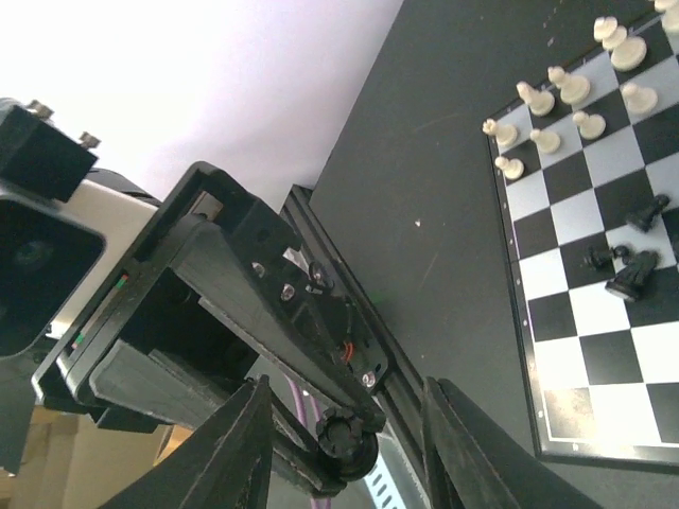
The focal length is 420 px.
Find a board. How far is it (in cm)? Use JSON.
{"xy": [599, 354], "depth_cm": 25.8}
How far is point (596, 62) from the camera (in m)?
0.294
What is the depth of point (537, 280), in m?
0.303
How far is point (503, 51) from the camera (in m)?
0.389
